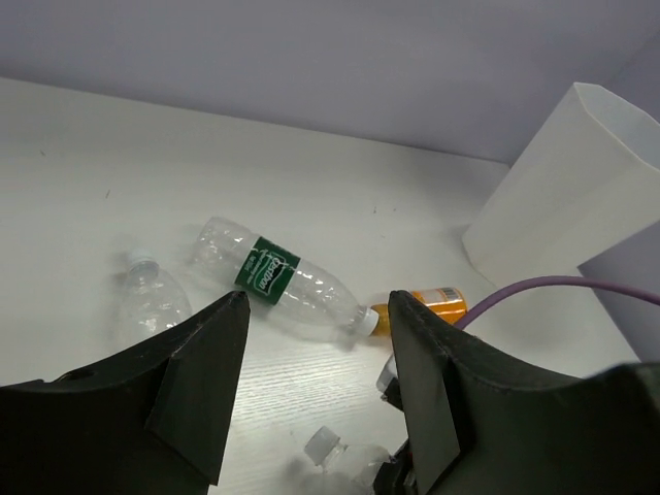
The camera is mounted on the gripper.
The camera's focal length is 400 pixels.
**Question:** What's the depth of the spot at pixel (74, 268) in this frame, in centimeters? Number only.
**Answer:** 41.7

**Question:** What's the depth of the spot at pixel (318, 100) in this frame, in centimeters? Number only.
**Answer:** 69.3

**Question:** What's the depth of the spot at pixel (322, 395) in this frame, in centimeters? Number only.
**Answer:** 44.4

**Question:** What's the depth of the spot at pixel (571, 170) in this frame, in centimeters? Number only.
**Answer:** 49.4

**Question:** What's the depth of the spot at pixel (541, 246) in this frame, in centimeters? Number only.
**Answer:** 55.9

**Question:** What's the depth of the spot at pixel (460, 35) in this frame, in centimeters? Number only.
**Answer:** 65.9

